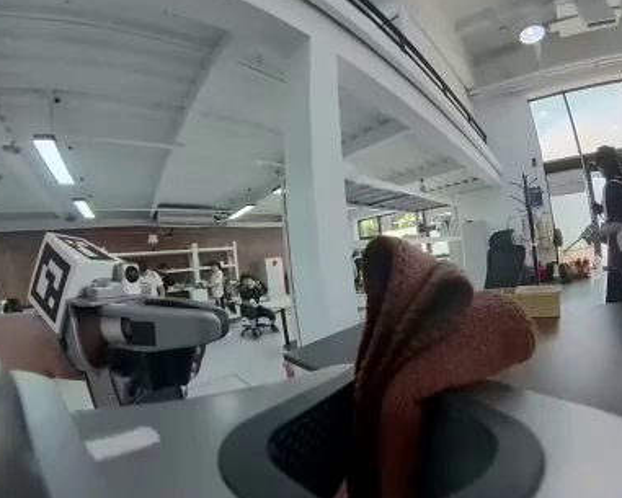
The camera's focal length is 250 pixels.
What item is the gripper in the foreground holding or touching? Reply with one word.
Cloth
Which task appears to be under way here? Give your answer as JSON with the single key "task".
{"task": "handling a brown cloth with a gripper"}
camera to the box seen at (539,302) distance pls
0.6 m
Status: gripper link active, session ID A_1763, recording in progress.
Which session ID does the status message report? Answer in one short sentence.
The session ID is A_1763.
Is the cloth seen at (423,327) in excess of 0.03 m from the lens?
yes
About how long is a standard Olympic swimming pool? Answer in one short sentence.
An Olympic swimming pool is 50 metres long.
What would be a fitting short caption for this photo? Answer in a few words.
Robot workspace in a bright, high-ceilinged room
